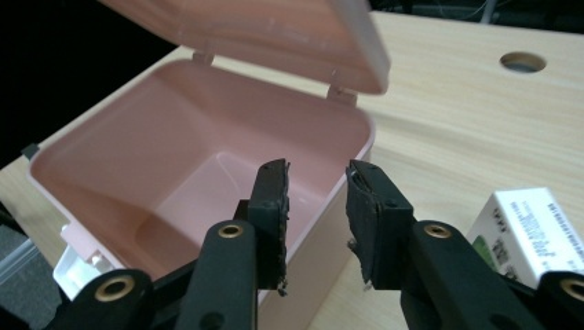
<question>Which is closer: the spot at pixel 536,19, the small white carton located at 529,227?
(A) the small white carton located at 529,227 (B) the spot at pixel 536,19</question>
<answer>(A) the small white carton located at 529,227</answer>
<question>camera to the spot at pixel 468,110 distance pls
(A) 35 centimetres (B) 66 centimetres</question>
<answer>(A) 35 centimetres</answer>
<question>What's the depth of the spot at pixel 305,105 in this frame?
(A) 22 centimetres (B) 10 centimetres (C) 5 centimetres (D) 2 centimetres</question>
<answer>(A) 22 centimetres</answer>
